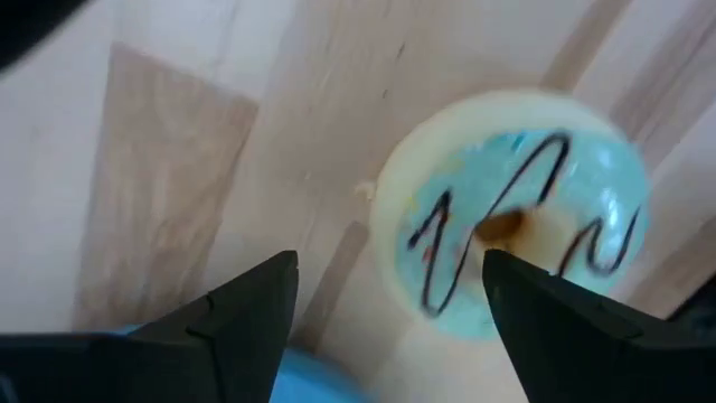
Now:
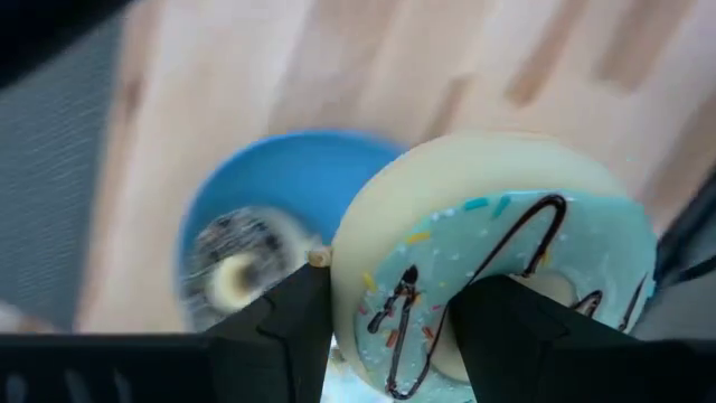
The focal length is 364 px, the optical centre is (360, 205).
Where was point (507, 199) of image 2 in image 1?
moved
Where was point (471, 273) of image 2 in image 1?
on the gripper
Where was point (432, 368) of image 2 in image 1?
moved
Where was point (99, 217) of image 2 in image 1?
out of view
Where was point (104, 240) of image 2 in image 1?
out of view
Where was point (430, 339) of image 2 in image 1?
moved
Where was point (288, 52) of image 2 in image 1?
[79, 189]
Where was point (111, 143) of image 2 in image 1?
out of view
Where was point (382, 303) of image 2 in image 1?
moved
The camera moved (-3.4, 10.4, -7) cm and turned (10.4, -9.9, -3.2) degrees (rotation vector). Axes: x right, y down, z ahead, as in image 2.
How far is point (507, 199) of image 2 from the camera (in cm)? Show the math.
Match in image 1: it moved, so can't triangulate
Depth: about 7.4 cm
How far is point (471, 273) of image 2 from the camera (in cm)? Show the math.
Match in image 1: it moves with the camera, so can't triangulate
Depth: about 8.1 cm
